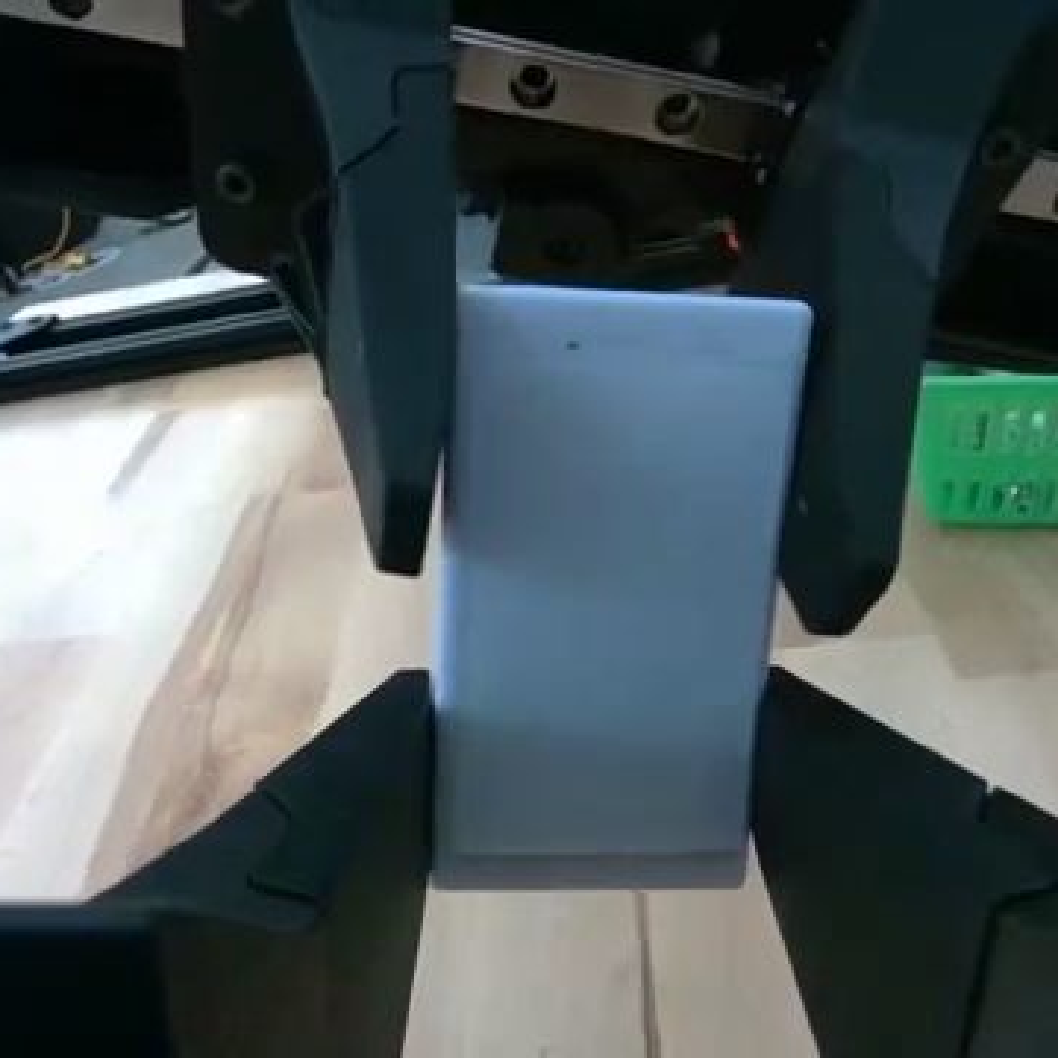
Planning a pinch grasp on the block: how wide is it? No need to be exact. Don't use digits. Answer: three centimetres
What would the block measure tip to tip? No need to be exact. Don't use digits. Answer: six centimetres
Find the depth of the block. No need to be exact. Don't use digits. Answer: nine centimetres
